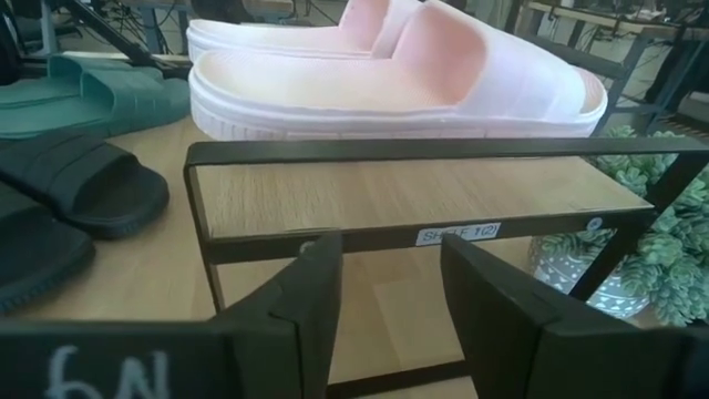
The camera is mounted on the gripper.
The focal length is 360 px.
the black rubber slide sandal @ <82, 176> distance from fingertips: 32.1 centimeters.
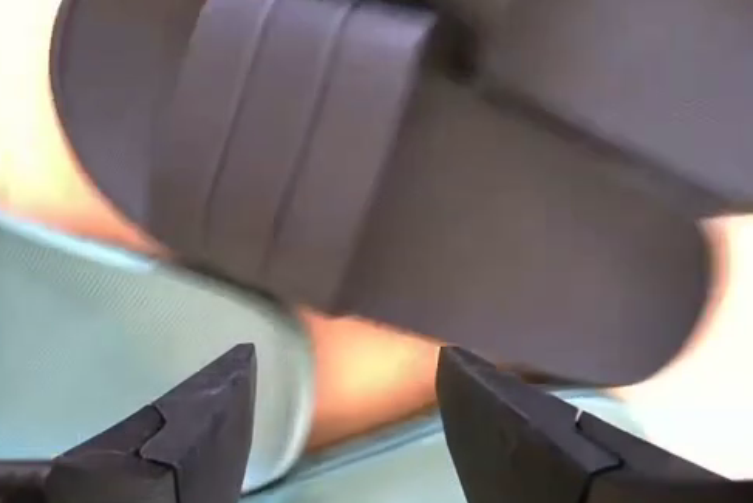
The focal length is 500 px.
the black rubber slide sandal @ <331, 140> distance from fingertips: 6.5 centimeters.
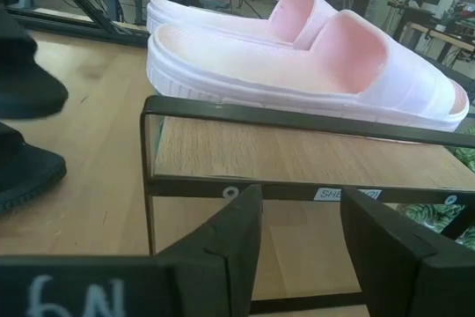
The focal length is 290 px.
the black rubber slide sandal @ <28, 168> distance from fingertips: 29.0 centimeters.
